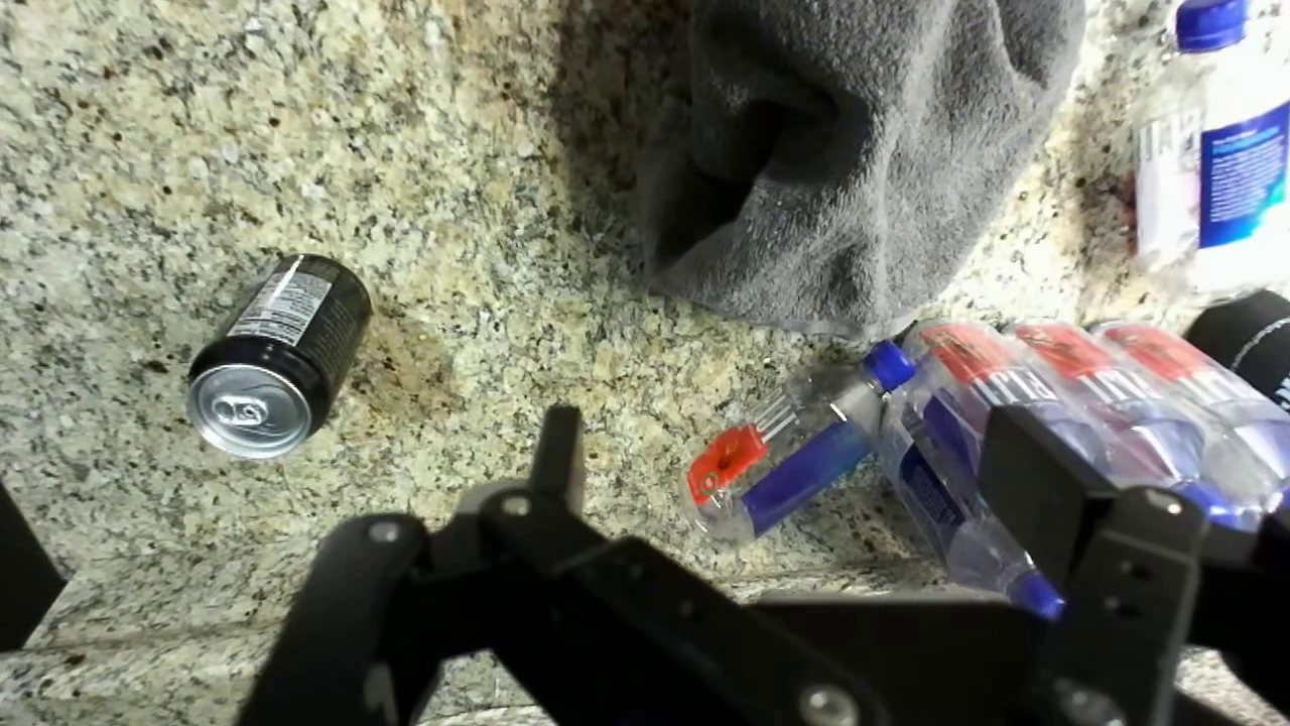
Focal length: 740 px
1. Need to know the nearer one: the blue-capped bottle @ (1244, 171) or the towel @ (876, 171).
The towel is closer to the camera.
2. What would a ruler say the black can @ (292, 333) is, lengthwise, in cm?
Estimated 12.2 centimetres.
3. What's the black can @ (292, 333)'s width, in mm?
61 millimetres or so.
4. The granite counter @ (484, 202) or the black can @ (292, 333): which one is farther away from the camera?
Farther: the granite counter
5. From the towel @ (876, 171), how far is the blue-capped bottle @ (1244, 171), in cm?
About 24.5 centimetres.
